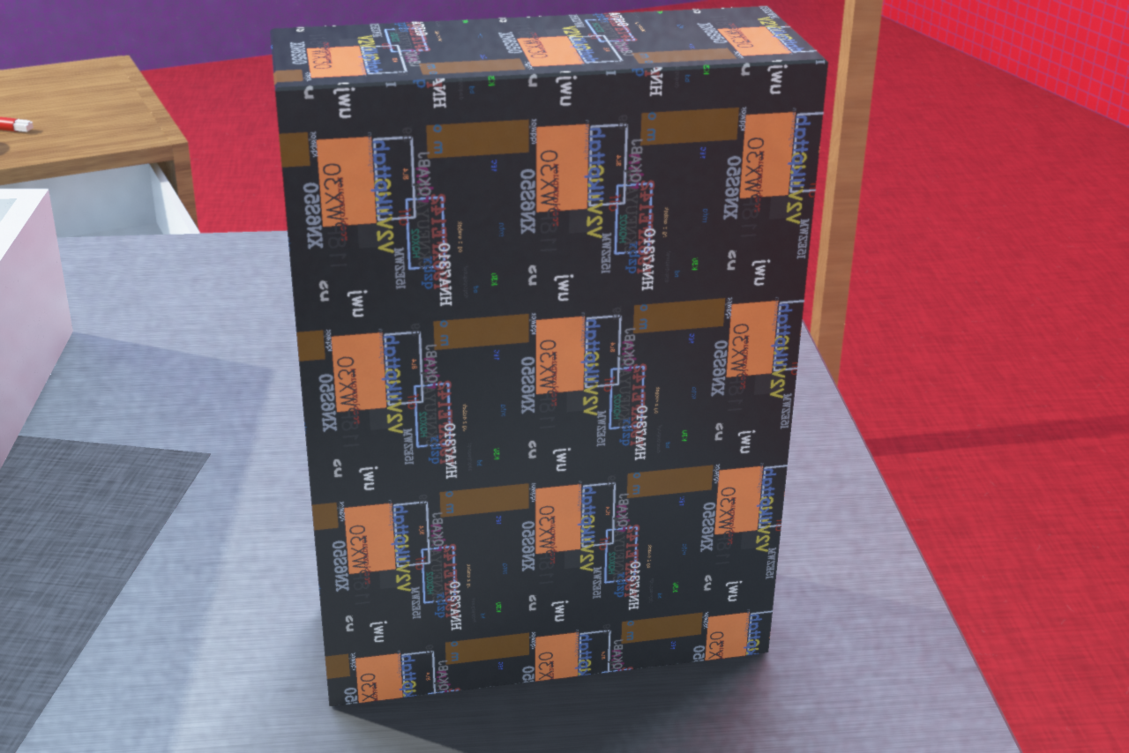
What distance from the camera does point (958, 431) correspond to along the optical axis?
6.899 ft

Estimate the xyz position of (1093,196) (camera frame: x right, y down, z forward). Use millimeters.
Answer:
(1002, -342, 2843)

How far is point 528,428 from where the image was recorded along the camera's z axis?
1.526 ft

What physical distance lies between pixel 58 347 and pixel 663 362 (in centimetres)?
36.7

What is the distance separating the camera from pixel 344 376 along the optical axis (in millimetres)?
444

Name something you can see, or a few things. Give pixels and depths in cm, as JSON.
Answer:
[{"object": "box", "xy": [546, 335], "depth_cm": 45.0}]

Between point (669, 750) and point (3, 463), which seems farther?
point (3, 463)

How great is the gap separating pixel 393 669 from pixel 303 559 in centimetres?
9.0

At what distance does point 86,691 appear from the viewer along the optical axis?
51.1cm

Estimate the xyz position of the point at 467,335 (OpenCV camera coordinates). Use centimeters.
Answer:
(-2.9, -1.2, 44.5)

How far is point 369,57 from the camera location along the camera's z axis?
16.55 inches

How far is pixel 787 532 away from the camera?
596 millimetres

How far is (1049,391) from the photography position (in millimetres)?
2204

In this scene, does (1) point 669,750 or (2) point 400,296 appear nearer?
(2) point 400,296

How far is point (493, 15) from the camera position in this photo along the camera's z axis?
3.73 m

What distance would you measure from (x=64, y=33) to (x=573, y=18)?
312.6cm

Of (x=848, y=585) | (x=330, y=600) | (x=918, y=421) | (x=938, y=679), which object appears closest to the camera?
(x=330, y=600)

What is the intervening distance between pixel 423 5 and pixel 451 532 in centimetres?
331.0
